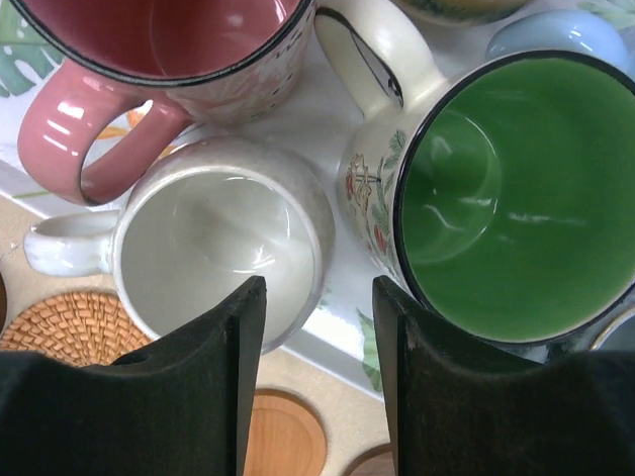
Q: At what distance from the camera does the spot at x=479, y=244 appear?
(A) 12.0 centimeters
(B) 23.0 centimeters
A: (B)
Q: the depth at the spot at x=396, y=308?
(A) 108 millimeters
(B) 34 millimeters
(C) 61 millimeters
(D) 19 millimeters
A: (A)
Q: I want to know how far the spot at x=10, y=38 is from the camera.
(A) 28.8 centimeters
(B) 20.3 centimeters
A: (B)
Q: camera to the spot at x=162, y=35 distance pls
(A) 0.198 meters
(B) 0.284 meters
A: (A)
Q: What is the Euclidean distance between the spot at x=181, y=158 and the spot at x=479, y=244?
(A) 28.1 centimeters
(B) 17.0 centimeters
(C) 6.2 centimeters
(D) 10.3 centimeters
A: (B)
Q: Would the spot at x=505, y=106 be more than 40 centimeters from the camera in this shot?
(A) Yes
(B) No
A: (B)
